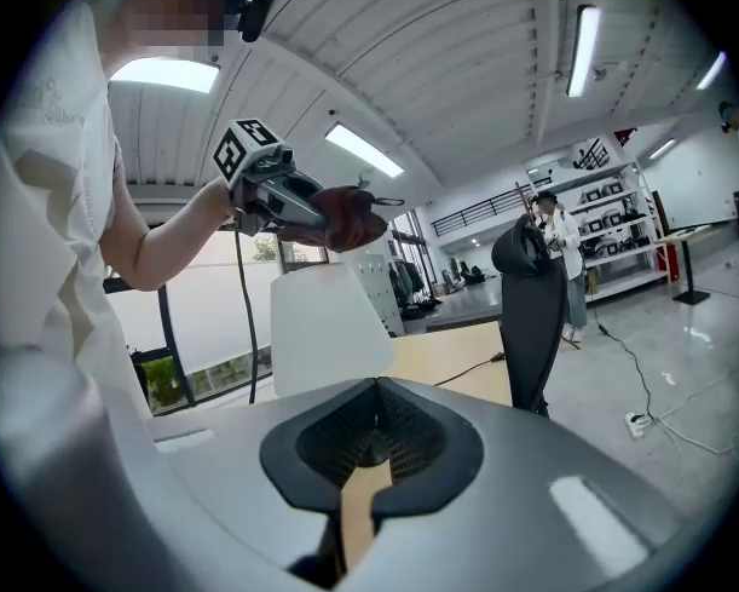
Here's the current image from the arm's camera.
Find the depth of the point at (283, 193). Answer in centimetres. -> roughly 19.6 centimetres
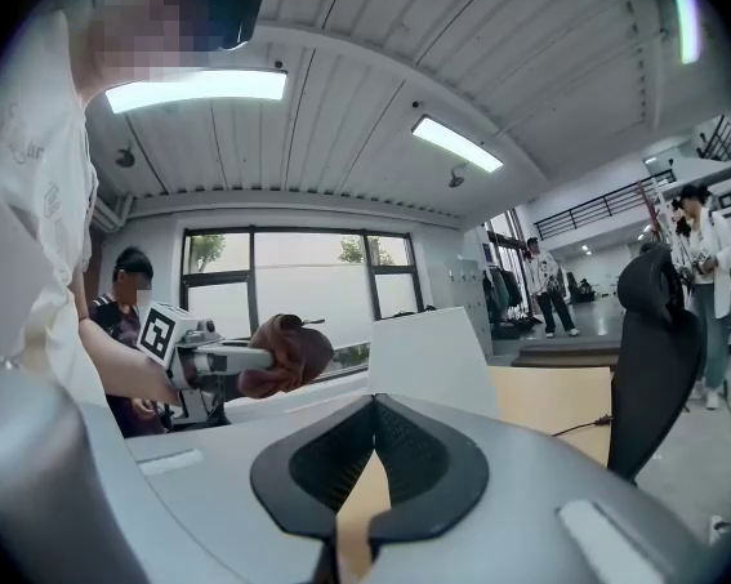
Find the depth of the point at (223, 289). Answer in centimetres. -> roughly 214.9 centimetres
